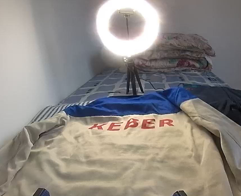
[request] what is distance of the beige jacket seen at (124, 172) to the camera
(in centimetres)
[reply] 36.7 cm from the camera.
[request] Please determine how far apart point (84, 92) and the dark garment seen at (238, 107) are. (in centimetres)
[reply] I'd say 86.5 cm.
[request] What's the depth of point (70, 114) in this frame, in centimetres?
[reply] It's roughly 67.3 cm from the lens.
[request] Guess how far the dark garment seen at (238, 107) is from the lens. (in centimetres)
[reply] Maybe 48.7 cm.
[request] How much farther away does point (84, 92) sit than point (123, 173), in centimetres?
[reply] 73.1 cm behind.
